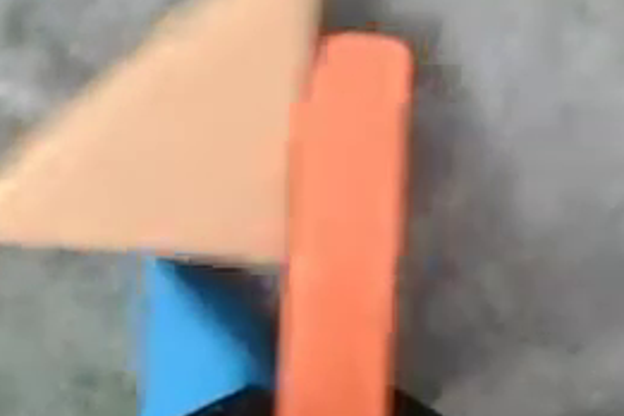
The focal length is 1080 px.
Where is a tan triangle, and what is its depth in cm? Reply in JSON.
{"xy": [161, 137], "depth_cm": 10.0}
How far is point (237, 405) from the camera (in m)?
0.115
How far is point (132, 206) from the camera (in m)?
0.103
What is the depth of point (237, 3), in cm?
9.4
